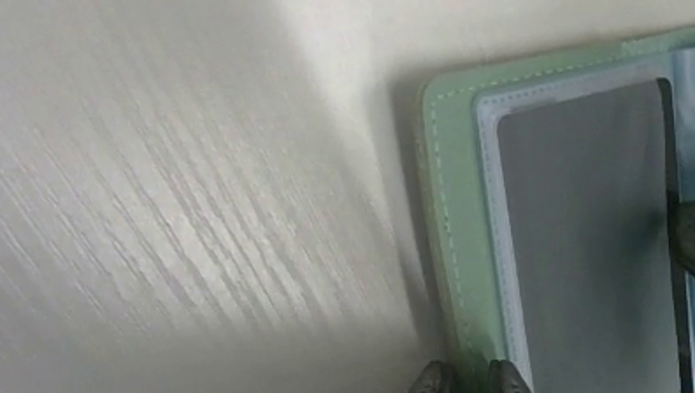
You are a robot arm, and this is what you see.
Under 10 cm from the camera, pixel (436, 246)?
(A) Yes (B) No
B
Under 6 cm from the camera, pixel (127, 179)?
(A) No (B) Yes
A
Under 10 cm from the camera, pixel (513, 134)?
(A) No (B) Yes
A
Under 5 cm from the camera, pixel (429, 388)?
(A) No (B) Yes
A
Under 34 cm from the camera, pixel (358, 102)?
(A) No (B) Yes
B
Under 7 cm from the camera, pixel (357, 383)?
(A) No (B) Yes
A
